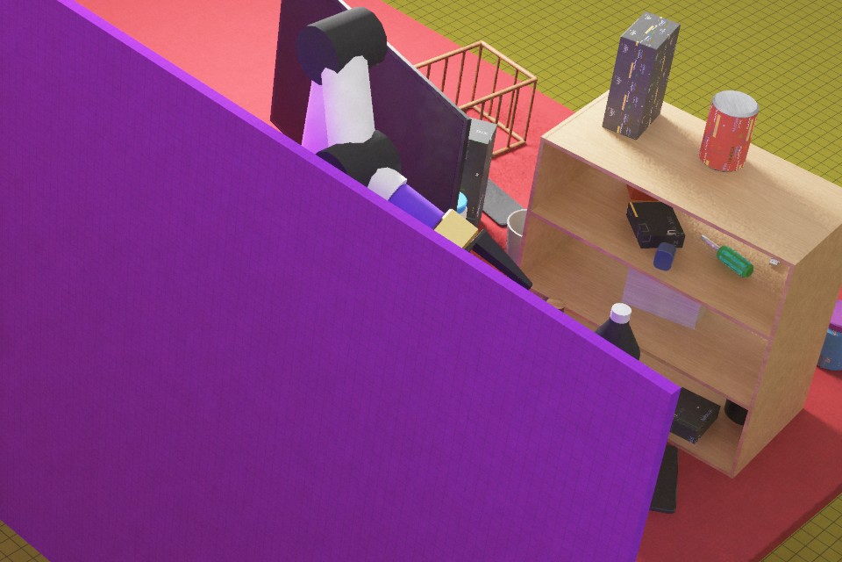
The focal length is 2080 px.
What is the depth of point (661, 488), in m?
3.304
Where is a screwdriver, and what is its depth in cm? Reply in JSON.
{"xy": [731, 258], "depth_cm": 329.9}
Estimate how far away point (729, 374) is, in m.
3.328
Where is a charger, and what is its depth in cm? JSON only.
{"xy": [665, 256], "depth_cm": 327.0}
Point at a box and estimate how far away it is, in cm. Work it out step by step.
Position in the image: (654, 224)
Edges: (631, 225), (680, 225)
Span in the image = 680 - 631 = 49 px
Actual span ~ 7.9 cm
Distance = focal length * actual span / span in the image = 2080 * 7.9 / 49 = 335.3 cm
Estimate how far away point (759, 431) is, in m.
3.357
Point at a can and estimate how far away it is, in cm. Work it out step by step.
Position in the image: (728, 131)
Edges: (719, 171), (738, 91)
Span in the image = sqrt((738 - 719)**2 + (171 - 91)**2) = 82 px
Actual span ~ 12.7 cm
Distance = focal length * actual span / span in the image = 2080 * 12.7 / 82 = 322.1 cm
